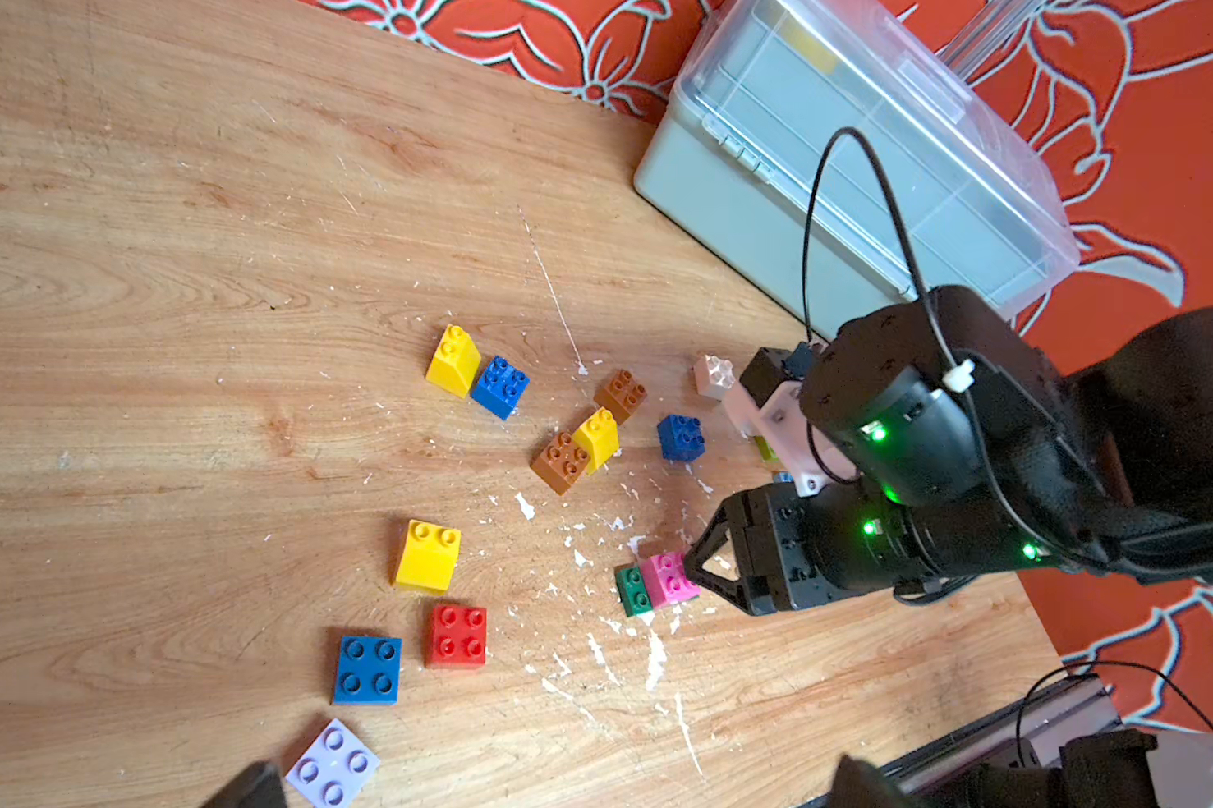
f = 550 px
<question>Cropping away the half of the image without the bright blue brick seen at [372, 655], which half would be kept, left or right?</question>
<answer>Left</answer>
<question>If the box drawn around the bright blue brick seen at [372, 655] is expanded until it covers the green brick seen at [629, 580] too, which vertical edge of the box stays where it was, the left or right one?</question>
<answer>Left</answer>
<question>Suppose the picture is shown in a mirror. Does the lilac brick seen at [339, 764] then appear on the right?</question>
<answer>Yes</answer>
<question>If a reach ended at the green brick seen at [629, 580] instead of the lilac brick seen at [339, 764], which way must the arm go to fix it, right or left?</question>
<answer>Left</answer>
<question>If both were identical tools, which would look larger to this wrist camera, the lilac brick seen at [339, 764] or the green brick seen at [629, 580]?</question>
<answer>The lilac brick</answer>
